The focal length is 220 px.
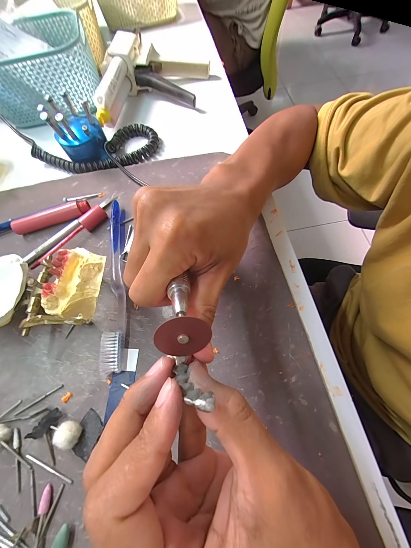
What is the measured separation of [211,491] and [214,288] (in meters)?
0.105

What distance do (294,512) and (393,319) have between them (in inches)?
9.03

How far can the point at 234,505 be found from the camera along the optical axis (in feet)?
0.292

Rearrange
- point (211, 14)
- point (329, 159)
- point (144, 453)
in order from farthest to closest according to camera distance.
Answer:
point (211, 14) > point (329, 159) > point (144, 453)

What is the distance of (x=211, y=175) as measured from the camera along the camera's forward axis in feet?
0.626

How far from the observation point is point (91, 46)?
0.373 meters

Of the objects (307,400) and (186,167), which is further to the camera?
(186,167)

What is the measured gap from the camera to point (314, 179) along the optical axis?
0.993 ft

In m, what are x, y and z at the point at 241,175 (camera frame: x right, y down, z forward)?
(0.030, -0.082, 0.188)

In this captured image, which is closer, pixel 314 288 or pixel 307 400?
pixel 307 400

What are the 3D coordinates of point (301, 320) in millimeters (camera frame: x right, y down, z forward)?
(91, 44, 213)

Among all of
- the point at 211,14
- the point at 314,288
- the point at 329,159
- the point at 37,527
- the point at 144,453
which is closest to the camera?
the point at 144,453

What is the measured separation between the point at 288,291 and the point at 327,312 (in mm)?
266

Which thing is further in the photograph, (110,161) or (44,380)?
(110,161)

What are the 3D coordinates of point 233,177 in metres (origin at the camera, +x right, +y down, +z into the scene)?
(0.023, -0.080, 0.185)

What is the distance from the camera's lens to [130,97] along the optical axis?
14.70 inches

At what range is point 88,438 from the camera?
180 millimetres

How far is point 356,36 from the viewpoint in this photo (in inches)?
58.23

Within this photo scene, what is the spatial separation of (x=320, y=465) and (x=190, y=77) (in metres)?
0.526

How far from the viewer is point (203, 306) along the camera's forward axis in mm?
127

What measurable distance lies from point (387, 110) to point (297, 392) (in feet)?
0.930

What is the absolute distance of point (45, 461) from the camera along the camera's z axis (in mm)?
179
